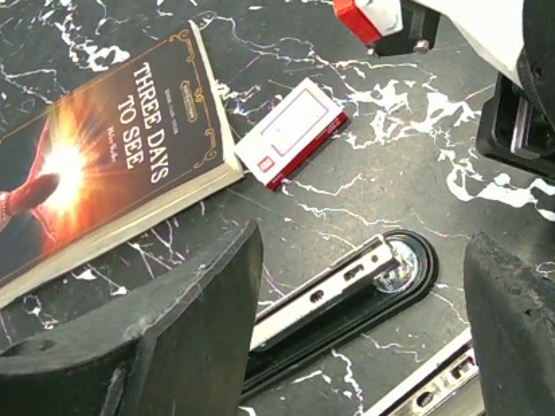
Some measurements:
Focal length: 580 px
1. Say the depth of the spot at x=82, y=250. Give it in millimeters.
approx. 415 millimeters
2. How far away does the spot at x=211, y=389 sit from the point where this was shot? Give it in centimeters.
approx. 11.1 centimeters
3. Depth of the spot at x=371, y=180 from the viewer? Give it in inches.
approx. 13.7 inches
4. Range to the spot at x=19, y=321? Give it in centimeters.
approx. 44.0 centimeters
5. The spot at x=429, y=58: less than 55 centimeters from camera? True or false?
true
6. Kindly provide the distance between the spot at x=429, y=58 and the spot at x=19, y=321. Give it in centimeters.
approx. 33.5 centimeters
